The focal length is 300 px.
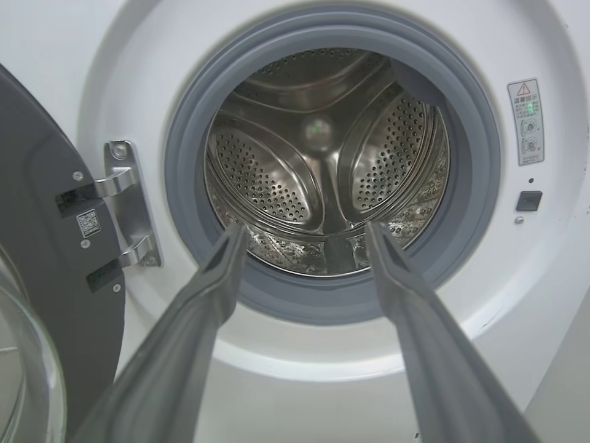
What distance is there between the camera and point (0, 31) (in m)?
0.243

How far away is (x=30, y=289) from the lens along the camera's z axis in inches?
9.22

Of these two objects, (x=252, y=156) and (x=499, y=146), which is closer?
(x=499, y=146)

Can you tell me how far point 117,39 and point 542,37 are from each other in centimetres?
35.5

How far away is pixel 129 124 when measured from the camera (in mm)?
292

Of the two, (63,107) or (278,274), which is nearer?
(63,107)

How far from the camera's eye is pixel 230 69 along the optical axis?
0.859 feet

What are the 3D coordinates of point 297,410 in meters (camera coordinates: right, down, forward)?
(0.003, 0.278, 0.450)

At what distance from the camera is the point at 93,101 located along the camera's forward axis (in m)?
0.274

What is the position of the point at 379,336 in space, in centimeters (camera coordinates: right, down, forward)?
(11.2, 15.4, 40.0)

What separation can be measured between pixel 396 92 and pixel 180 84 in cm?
49.4

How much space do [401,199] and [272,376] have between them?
1.598 ft

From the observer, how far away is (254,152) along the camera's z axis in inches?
27.30

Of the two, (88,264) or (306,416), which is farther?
(306,416)

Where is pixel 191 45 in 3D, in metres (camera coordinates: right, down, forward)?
(-0.089, -0.150, 0.258)

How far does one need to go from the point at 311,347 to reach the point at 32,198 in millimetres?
341

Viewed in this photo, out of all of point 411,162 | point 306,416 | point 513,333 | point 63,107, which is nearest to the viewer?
point 63,107

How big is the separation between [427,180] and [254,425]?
57.0 centimetres

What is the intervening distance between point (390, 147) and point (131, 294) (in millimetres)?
572

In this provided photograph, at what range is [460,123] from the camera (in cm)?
27.8

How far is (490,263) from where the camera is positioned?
0.341 m

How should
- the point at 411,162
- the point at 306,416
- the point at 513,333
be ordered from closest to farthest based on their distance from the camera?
1. the point at 513,333
2. the point at 306,416
3. the point at 411,162

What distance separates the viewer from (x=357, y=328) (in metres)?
0.396
